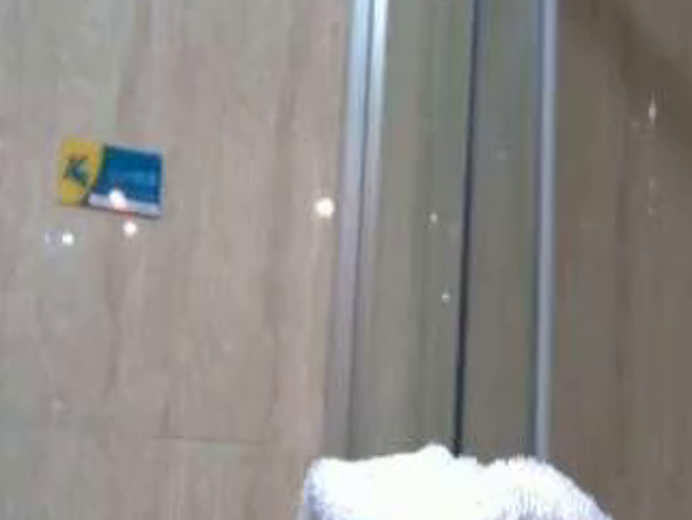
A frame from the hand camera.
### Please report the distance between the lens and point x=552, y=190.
The camera is 549 mm from point x=552, y=190.

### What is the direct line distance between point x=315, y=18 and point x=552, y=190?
My estimate is 551 mm.

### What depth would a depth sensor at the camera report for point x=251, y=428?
About 928 mm from the camera.

